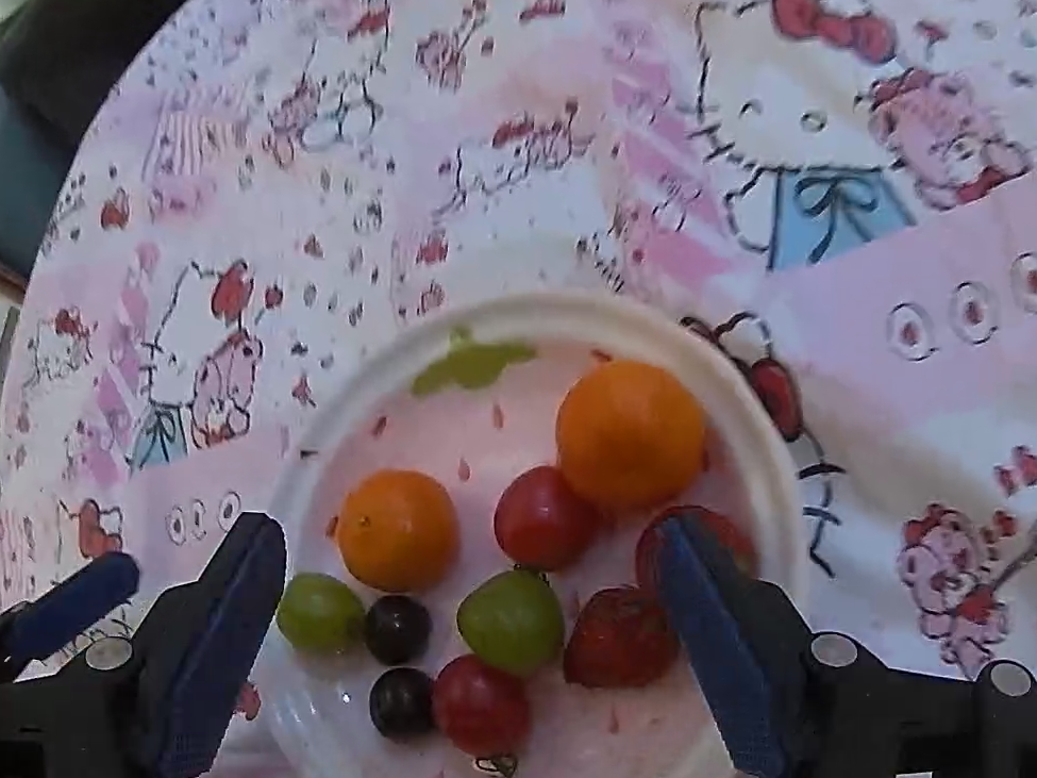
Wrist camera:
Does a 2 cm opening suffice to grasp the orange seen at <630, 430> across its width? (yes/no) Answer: no
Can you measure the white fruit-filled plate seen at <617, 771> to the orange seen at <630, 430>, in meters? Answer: roughly 0.103 m
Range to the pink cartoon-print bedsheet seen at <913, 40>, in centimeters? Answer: roughly 18.1 cm
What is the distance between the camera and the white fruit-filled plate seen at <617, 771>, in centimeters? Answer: roughly 16.1 cm
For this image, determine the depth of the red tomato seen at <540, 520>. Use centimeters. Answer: roughly 19.2 cm
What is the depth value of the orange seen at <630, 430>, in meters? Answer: roughly 0.172 m
